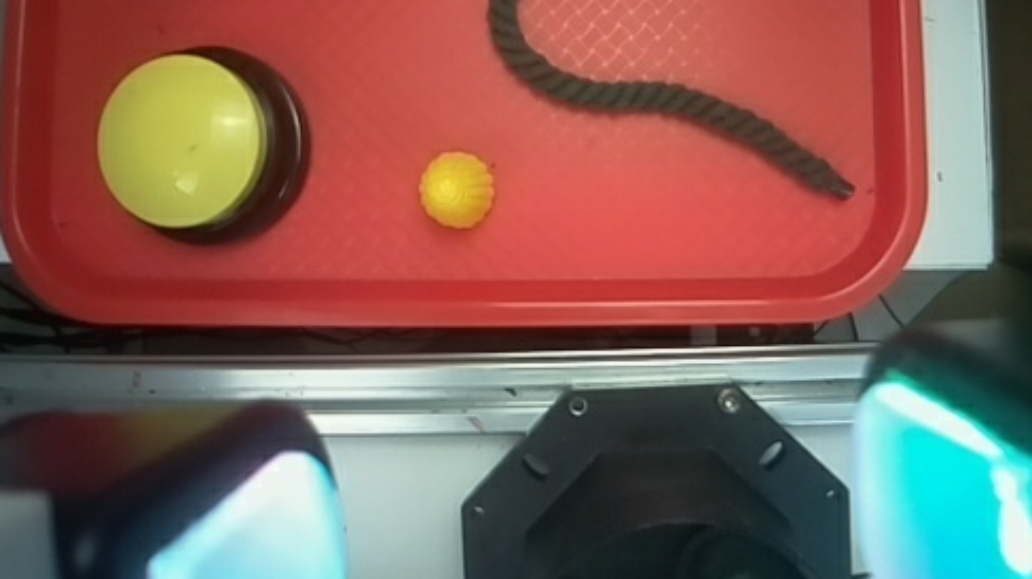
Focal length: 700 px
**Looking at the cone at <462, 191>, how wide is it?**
29 millimeters or so.

